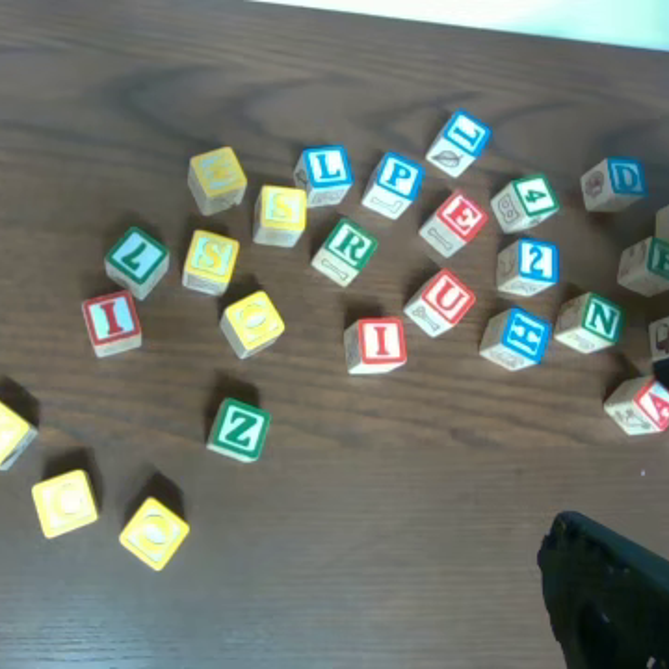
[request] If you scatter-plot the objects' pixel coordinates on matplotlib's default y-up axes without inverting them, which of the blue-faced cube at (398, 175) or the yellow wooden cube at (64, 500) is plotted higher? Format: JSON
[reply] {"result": "the yellow wooden cube"}
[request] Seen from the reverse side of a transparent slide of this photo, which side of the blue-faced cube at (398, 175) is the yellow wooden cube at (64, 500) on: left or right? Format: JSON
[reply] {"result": "right"}
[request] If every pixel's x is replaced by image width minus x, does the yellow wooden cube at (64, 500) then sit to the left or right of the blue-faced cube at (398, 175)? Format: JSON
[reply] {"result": "right"}
